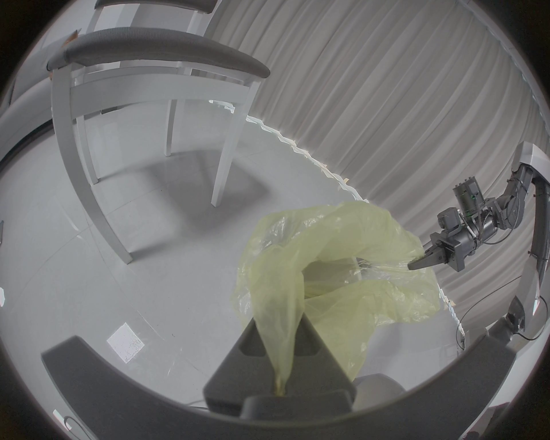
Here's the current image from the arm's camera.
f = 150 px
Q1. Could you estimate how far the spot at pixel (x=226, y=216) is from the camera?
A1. Approx. 510 millimeters.

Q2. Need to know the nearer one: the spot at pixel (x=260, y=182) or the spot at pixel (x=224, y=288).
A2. The spot at pixel (x=224, y=288).

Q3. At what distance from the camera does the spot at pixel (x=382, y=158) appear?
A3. Approx. 1003 millimeters.

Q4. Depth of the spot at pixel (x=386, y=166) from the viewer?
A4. Approx. 1012 millimeters.

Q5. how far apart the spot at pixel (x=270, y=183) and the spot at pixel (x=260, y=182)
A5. Approx. 55 millimeters.

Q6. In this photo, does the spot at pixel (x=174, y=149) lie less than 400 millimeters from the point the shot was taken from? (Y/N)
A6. N.

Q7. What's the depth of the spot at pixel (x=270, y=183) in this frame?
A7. Approx. 755 millimeters.

